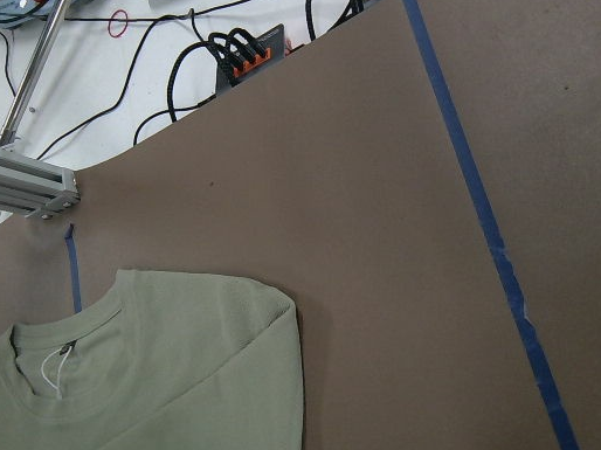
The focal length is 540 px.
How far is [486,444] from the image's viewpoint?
334 millimetres

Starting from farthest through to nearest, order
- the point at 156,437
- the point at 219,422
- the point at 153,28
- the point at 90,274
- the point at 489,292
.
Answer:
the point at 153,28 → the point at 90,274 → the point at 156,437 → the point at 219,422 → the point at 489,292

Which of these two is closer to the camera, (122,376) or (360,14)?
(360,14)

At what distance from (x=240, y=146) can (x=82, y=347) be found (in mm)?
251

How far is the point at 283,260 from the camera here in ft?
1.440

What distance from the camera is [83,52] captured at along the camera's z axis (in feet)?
2.639

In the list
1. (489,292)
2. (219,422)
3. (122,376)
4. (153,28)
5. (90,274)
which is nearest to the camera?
(489,292)

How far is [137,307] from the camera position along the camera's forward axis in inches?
19.91

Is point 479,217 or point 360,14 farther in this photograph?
point 360,14

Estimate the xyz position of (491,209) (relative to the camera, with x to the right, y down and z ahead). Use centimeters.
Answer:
(12.9, -1.0, 35.9)

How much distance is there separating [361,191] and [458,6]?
0.155 metres

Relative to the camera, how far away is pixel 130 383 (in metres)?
0.495

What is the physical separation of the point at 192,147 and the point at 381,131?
19.1 cm

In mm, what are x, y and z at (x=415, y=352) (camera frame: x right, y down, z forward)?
(79, 88, 369)

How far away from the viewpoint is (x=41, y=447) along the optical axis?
0.539 metres

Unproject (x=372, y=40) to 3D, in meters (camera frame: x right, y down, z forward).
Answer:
(0.058, -0.149, 0.432)

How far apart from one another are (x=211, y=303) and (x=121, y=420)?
140mm

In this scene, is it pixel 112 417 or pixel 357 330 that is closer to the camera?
pixel 357 330

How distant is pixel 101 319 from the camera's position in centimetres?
52.7

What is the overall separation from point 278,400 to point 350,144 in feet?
0.675

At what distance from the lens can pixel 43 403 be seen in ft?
1.792

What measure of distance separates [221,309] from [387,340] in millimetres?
151

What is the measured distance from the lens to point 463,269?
0.362 m
